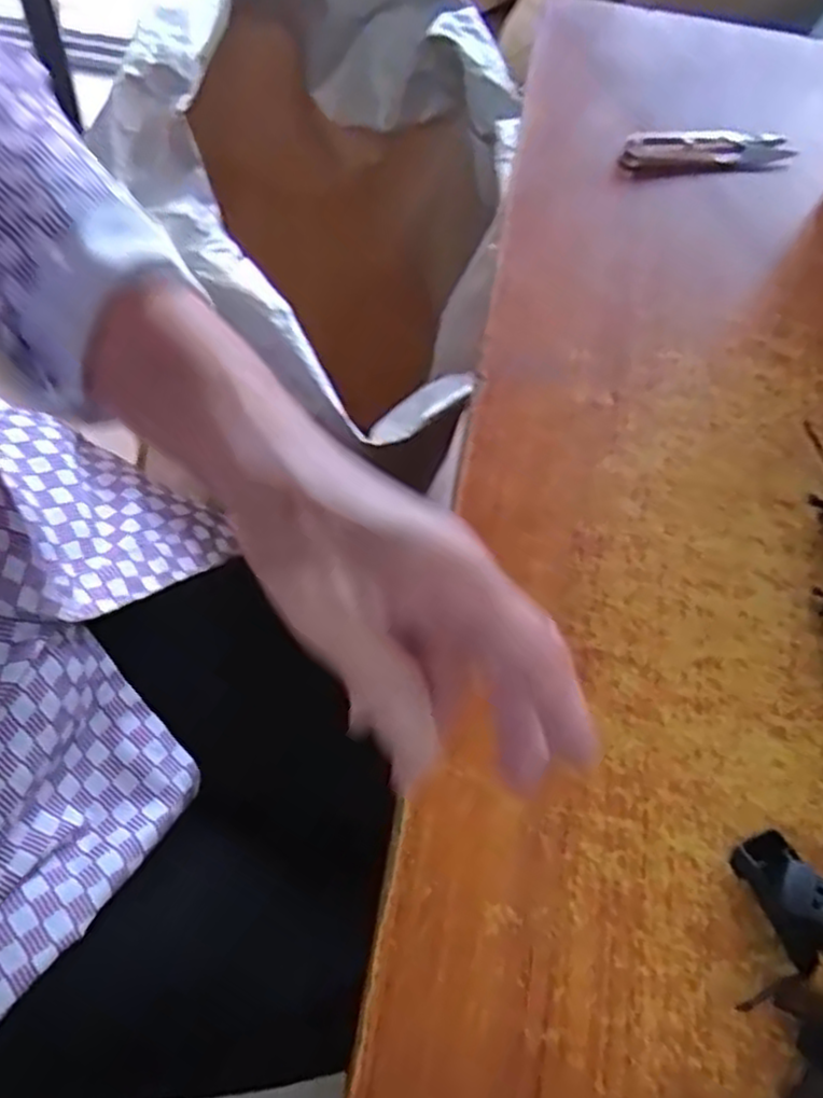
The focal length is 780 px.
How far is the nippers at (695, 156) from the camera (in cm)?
45.5
